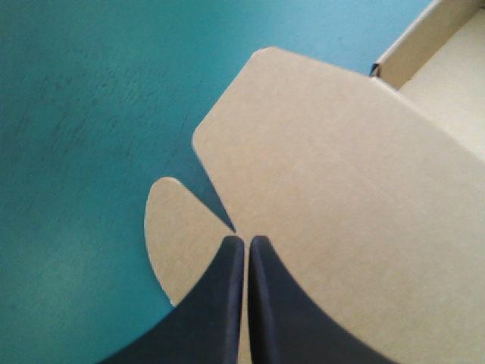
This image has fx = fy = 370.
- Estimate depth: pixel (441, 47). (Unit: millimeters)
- 407 mm
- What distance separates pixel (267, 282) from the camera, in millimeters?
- 90 mm
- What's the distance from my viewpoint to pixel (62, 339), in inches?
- 14.8 in
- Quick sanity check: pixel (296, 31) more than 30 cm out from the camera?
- yes
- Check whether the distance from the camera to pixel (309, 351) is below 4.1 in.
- yes
